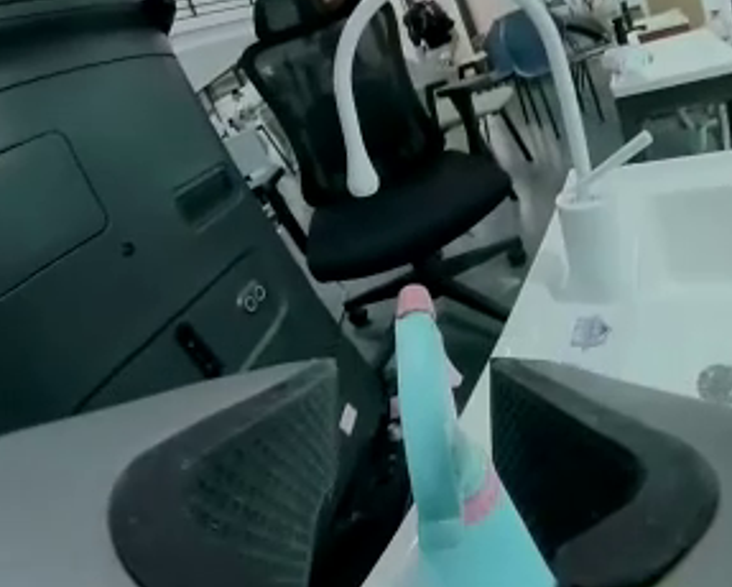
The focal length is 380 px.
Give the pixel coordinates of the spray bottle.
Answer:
(468, 547)

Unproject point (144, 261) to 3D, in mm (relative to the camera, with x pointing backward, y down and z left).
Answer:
(-421, -26, 255)

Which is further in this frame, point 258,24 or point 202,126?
point 258,24

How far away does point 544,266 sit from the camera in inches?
15.74

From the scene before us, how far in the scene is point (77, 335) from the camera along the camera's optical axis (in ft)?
1.18

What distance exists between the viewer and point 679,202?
0.39 meters

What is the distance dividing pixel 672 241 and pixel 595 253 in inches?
6.26

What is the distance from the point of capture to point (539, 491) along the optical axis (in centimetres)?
8.1

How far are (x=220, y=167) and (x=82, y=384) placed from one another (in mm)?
333

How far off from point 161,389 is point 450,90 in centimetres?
90.4

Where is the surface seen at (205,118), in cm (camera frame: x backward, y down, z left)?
(-51.0, -24.5, 24.5)

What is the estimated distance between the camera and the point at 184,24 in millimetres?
4483

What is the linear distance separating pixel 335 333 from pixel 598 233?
1.629ft

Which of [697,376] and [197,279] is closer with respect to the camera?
[697,376]

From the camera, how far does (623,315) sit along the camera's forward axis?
0.33 m

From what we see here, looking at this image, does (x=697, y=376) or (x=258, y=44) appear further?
(x=258, y=44)

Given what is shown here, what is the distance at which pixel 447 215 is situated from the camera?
80.1 centimetres

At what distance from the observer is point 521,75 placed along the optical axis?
6.609 feet
